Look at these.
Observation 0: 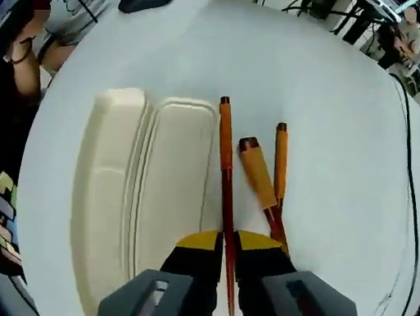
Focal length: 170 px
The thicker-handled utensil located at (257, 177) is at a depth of 12 cm.
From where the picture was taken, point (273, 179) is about 13 cm away.
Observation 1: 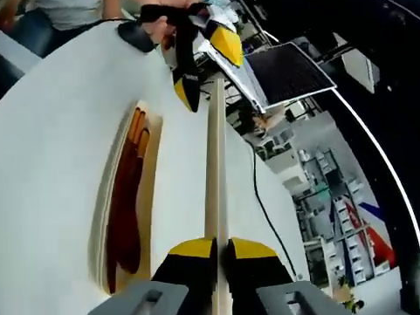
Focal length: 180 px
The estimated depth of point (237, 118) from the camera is 230 cm.
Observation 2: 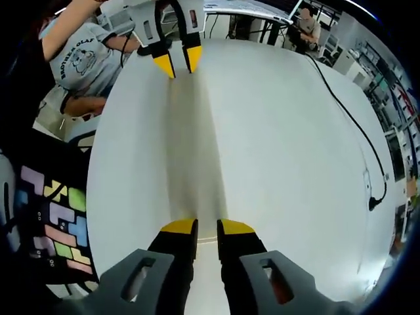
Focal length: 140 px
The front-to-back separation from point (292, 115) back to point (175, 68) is 3 cm.
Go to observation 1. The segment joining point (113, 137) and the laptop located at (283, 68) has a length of 57 cm.
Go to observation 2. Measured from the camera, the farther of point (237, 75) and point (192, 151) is point (237, 75).
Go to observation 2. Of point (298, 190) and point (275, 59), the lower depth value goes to point (298, 190).
